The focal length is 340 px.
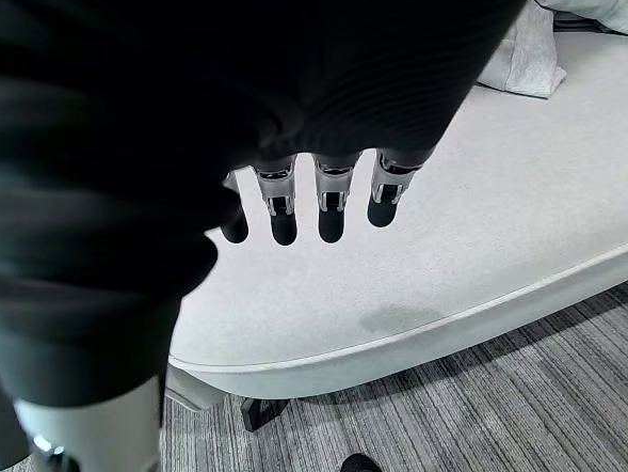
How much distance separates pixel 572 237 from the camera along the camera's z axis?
1.064 ft

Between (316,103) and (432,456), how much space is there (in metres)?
0.639

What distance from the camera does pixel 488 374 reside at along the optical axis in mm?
600

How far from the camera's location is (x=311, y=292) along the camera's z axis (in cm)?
34.7

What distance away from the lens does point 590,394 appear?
0.550 metres

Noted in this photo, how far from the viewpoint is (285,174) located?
14.3cm

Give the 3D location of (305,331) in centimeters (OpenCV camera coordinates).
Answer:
(-0.8, 9.4, 32.8)

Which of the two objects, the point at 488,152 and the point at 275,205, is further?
the point at 488,152

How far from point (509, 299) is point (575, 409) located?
39.6cm

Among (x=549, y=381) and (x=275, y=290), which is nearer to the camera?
(x=275, y=290)

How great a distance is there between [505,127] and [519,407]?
45.6 centimetres

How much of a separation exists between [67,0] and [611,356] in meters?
0.794

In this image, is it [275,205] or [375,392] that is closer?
[275,205]

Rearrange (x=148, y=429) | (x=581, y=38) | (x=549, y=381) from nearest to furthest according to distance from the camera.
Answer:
(x=148, y=429)
(x=581, y=38)
(x=549, y=381)

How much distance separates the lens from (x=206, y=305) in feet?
1.186

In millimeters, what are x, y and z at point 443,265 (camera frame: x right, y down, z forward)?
(127, 29, 334)

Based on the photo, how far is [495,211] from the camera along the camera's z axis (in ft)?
1.138

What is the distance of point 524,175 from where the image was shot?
1.175 feet

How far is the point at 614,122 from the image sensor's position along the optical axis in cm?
36.9

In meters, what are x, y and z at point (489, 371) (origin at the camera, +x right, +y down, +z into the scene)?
(0.313, 0.241, 0.603)

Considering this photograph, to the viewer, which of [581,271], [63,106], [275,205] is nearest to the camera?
[63,106]

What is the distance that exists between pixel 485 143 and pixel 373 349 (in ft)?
0.849

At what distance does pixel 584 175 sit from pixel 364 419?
500 millimetres
